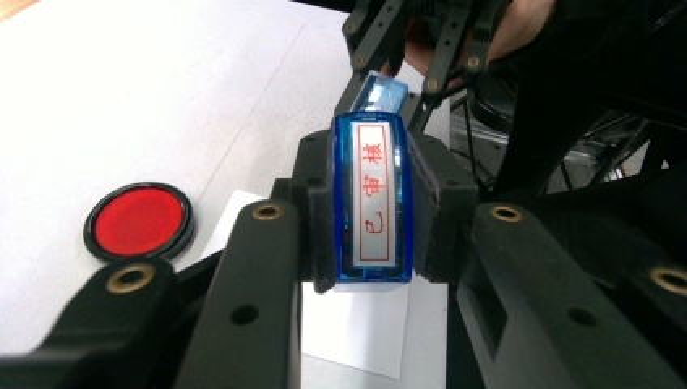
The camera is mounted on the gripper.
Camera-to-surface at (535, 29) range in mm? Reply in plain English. 239 millimeters, roughly.
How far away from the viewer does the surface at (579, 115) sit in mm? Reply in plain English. It's 371 millimeters away.
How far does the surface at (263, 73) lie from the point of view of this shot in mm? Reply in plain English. Roughly 385 millimeters.
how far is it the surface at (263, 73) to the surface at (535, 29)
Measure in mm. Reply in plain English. approx 265 millimeters
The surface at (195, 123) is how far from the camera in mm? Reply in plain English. 324 millimeters from the camera.
